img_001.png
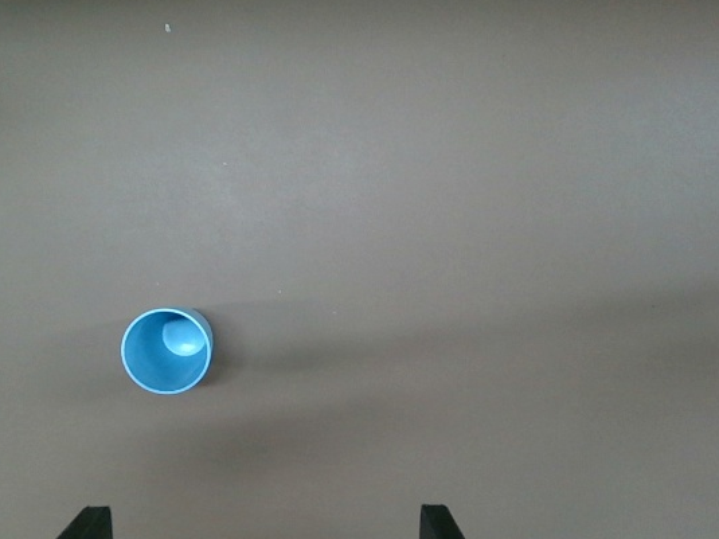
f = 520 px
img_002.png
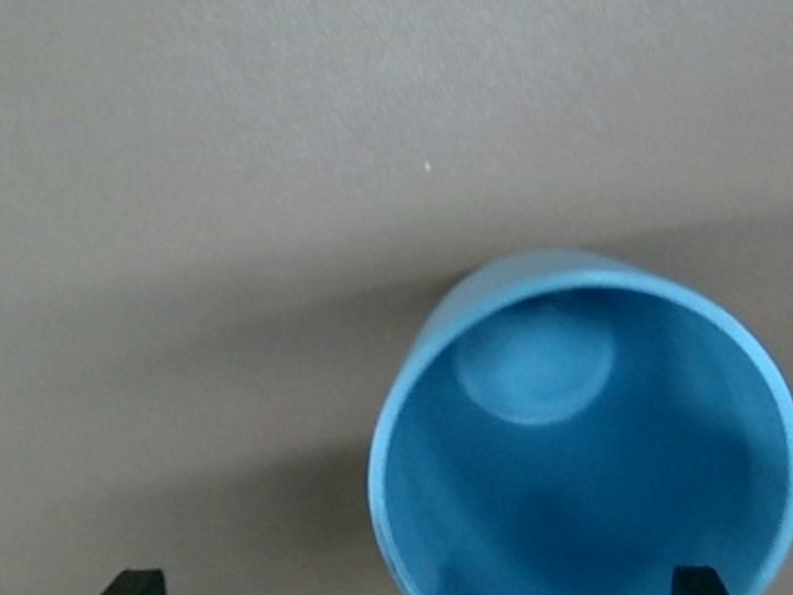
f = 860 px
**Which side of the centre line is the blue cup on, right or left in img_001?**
Left

